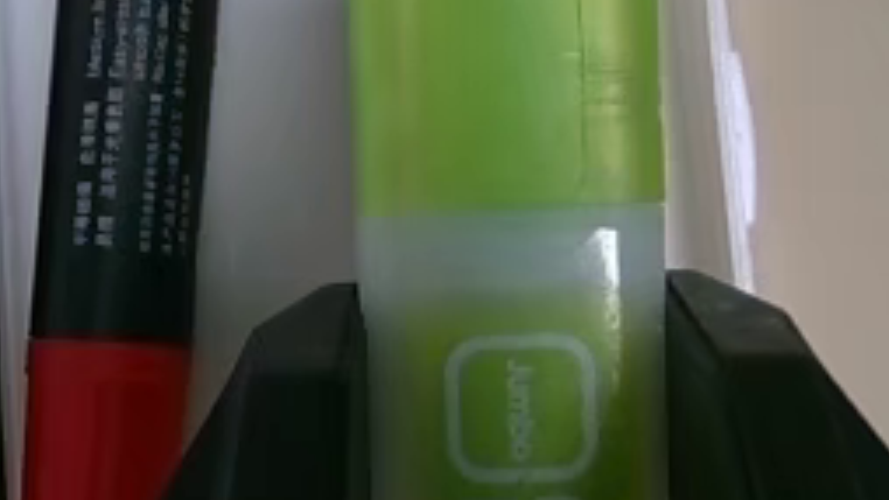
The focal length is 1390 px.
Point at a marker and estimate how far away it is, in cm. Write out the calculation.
Position in the image: (120, 99)
Edges: (49, 79), (213, 92)
Size in pixels = √((213 − 49)² + (92 − 79)²) = 165 px
Real size ≈ 1.8 cm
Distance = focal length × real size / size in pixels = 1390 × 1.8 / 165 = 15.2 cm
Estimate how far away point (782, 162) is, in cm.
16.1
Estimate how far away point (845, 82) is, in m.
0.16
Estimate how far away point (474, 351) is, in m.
0.11
